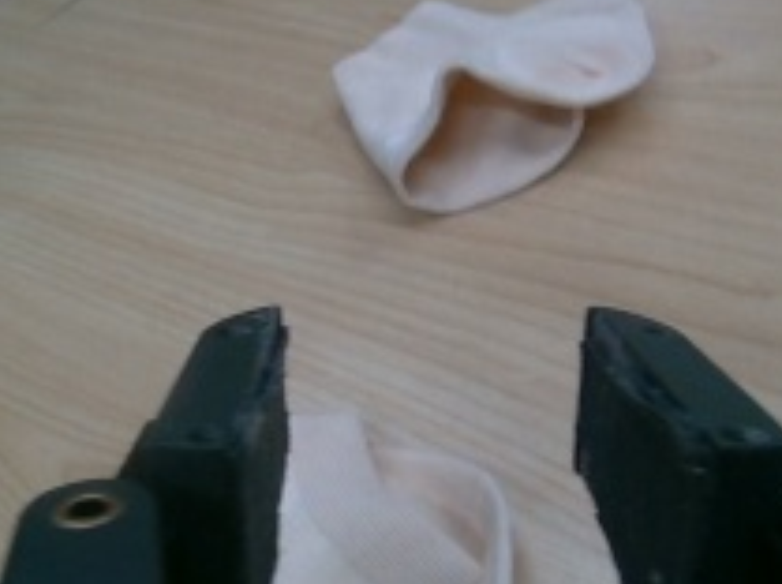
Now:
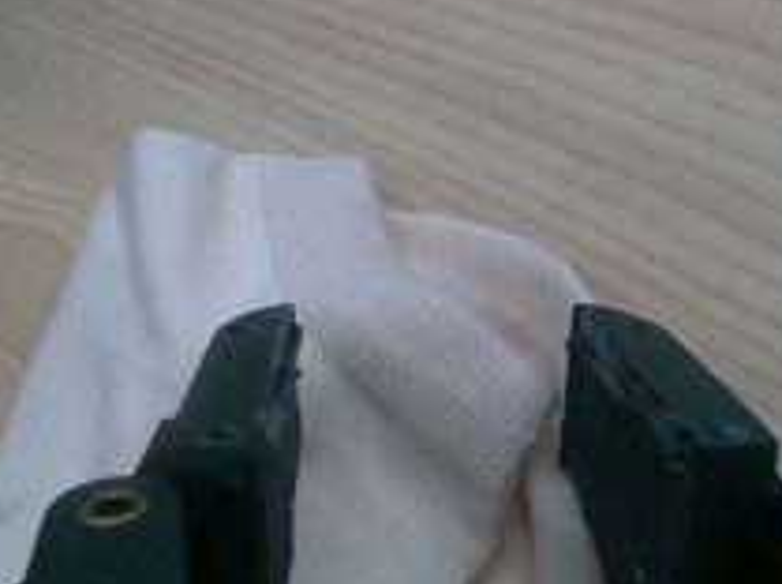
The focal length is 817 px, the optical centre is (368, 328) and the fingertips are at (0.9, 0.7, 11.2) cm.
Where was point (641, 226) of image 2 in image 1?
[552, 444]
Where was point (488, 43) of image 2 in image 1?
[445, 312]
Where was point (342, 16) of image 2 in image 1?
[342, 297]
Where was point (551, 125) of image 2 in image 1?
[491, 372]
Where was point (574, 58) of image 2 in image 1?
[505, 321]
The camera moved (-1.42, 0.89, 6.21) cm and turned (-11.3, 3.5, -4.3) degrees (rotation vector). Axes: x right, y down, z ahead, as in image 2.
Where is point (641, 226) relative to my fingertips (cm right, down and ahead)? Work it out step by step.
Match in image 1: (552, 444)
Lens distortion: small
With the camera's turn undone = (552, 444) rotated by (11.3, -3.5, 4.3) degrees = (496, 293)
Shift in x = 496 − 641 = -145 px
Pixels from centre = 496 − 368 = 128 px
Depth = (focal length × move right − pixels from centre × move ahead) ÷ shift = (817 × (-1.42) − 128 × 6.21) ÷ (-145) = (-1160.14 − 794.88) ÷ (-145) = -1955.02 ÷ (-145) = 13.5 cm
Right of the camera = (x − centre x) × depth ÷ focal length = (641 − 368) × 13.5 ÷ 817 = 4.5 cm
Down from the camera = (y − centre y) × depth ÷ focal length = (226 − 328) × 13.5 ÷ 817 = -1.7 cm
From the fingertips = (right, down, depth) − fingertips = (4.5, -1.7, 13.5) − (0.9, 0.7, 11.2) = (3.6, -2.4, 2.3) cm
Would closing now pinch that exact spot? no
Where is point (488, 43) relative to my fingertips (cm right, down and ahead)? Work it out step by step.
Match in image 1: (445, 312)
Lens distortion: small
With the camera's turn undone = (445, 312) rotated by (11.3, -3.5, 4.3) degrees = (403, 153)
Shift in y = 153 − 43 = 110 px
Pixels from centre = 153 − 328 = -175 px
Depth = (focal length × move down − pixels from centre × move ahead) ÷ shift = (817 × 0.89 − (-175) × 6.21) ÷ 110 = (727.13 − (-1086.75)) ÷ 110 = 1813.88 ÷ 110 = 16.5 cm
Right of the camera = (x − centre x) × depth ÷ focal length = (488 − 368) × 16.5 ÷ 817 = 2.4 cm
Down from the camera = (y − centre y) × depth ÷ focal length = (43 − 328) × 16.5 ÷ 817 = -5.8 cm
From the fingertips = (right, down, depth) − fingertips = (2.4, -5.8, 16.5) − (0.9, 0.7, 11.2) = (1.5, -6.5, 5.3) cm
Would closing now pinch that exact spot? no
